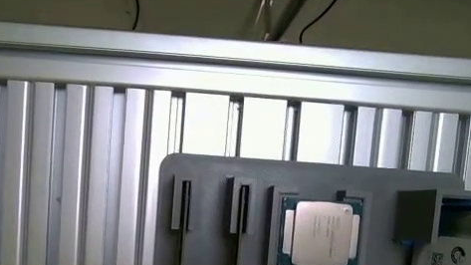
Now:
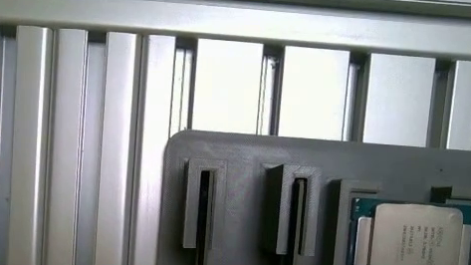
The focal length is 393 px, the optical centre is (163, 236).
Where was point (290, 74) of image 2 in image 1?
[247, 114]
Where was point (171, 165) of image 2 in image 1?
[164, 177]
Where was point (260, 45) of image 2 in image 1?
[227, 96]
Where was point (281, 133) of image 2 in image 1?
[240, 155]
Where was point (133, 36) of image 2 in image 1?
[143, 90]
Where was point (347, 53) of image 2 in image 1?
[285, 101]
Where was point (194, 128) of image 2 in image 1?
[183, 151]
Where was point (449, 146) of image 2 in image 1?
[353, 163]
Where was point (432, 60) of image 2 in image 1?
[341, 106]
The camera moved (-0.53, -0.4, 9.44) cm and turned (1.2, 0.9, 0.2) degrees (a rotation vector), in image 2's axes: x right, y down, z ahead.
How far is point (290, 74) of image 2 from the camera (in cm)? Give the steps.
Same point in image 1: (247, 114)
Lens distortion: small
With the camera's turn undone = (247, 114) rotated by (-1.2, -0.9, -0.2) degrees = (240, 123)
Shift in x = 240 − 290 = -50 px
Pixels from centre = 240 − 163 = 77 px
Depth = (focal length × move right − pixels from centre × move ahead) ÷ shift = (393 × (-0.53) − 77 × 9.44) ÷ (-50) = (-208.29 − 726.88) ÷ (-50) = -935.17 ÷ (-50) = 18.7 cm
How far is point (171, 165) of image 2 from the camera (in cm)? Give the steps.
Same point in image 1: (164, 177)
Lens distortion: small
With the camera's turn undone = (164, 177) rotated by (-1.2, -0.9, -0.2) degrees = (158, 185)
Shift in y = 185 − 165 = 20 px
Pixels from centre = 185 − 236 = -51 px
Depth = (focal length × move down − pixels from centre × move ahead) ÷ shift = (393 × (-0.4) − (-51) × 9.44) ÷ 20 = (-157.2 − (-481.44)) ÷ 20 = 324.24 ÷ 20 = 16.2 cm
